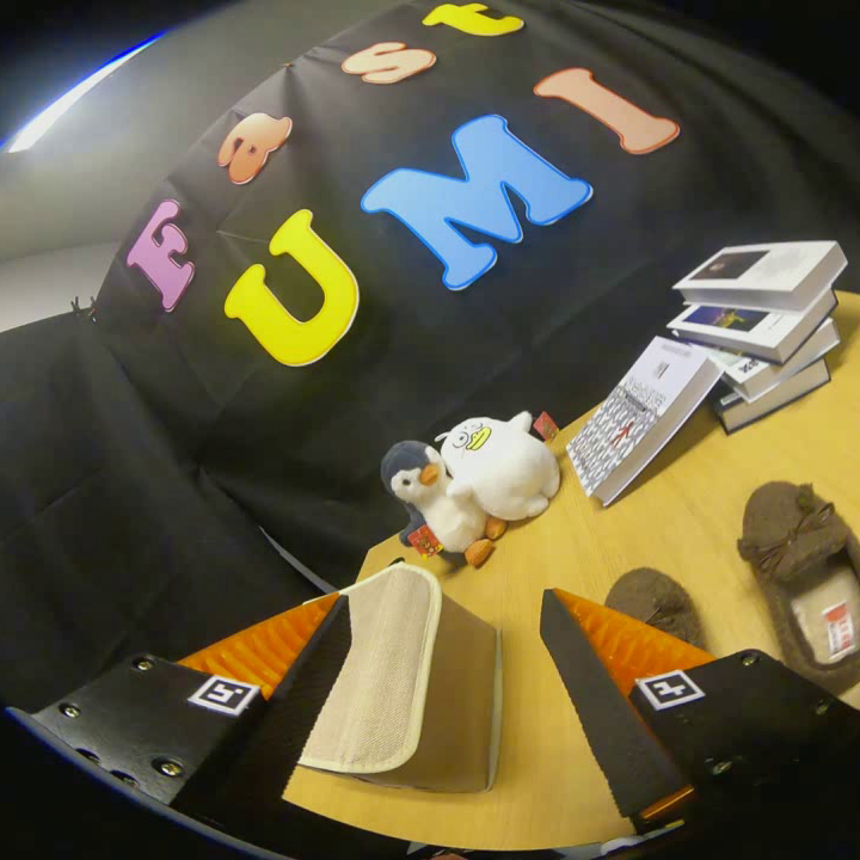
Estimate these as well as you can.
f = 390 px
The plush penguin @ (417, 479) is not as close as the pale booklet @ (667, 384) to which side edge of the photo, right or left?
a) right
b) left
a)

If you number the objects in this photo along a horizontal line so that the white plush toy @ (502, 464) gets a larger number than the pale booklet, do you start counting from the right or left?
a) left
b) right
b)

